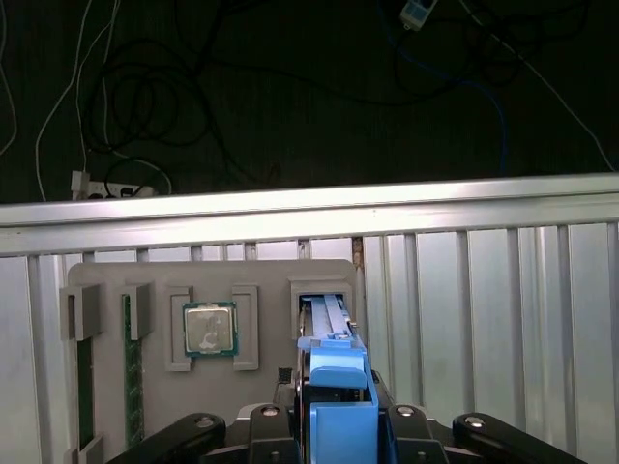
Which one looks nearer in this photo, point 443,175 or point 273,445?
point 273,445

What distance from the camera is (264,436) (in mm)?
95

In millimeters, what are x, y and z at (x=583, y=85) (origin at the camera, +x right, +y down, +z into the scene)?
(839, -464, 1157)

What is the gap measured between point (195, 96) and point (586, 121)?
3.886ft

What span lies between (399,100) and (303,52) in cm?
31.8

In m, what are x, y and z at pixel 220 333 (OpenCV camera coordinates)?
(-0.062, 0.066, 0.265)

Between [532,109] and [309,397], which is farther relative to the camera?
[532,109]

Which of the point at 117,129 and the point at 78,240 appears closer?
the point at 78,240

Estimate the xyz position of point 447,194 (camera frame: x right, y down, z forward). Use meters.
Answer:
(0.104, -0.032, 0.289)

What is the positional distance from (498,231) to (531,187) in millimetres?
42

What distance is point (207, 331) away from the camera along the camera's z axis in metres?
0.265

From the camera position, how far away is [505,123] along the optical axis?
1.152 metres

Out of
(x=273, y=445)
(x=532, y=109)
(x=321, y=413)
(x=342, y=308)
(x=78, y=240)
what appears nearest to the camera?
(x=273, y=445)

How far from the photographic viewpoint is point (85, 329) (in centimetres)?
25.3

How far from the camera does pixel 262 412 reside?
0.356ft

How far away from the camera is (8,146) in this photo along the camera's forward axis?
1103 millimetres

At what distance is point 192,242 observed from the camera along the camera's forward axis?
28.4 cm

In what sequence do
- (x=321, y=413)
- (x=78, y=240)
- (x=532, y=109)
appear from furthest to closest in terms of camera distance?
1. (x=532, y=109)
2. (x=78, y=240)
3. (x=321, y=413)

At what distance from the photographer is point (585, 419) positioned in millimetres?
298

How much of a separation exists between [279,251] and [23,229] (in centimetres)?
18.9

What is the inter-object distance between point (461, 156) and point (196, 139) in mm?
789

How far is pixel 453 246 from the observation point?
0.293 metres

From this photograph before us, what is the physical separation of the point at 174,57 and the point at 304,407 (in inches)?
47.38
